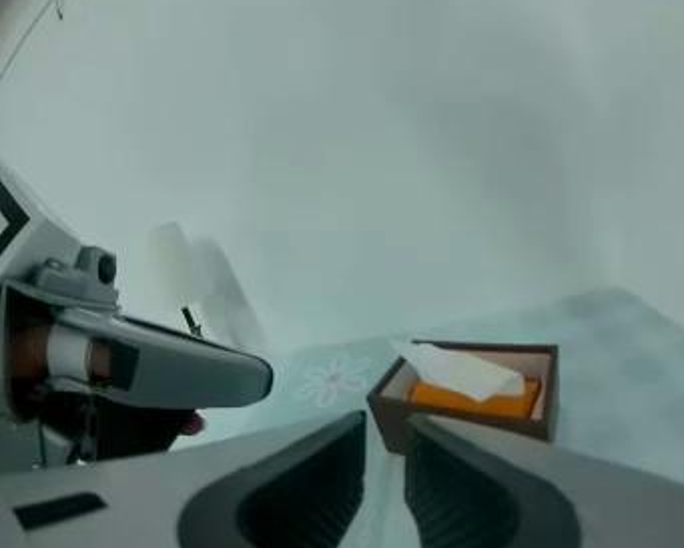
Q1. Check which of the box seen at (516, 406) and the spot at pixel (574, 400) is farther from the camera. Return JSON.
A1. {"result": "spot at pixel (574, 400)"}

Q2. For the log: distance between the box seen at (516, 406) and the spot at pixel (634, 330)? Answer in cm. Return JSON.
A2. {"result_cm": 32.8}

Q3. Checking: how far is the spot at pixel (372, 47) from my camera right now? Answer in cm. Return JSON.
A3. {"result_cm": 48.7}

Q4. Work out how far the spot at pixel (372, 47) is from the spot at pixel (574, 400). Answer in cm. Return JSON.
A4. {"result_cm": 67.4}

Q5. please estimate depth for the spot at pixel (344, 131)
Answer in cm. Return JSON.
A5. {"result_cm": 55.0}

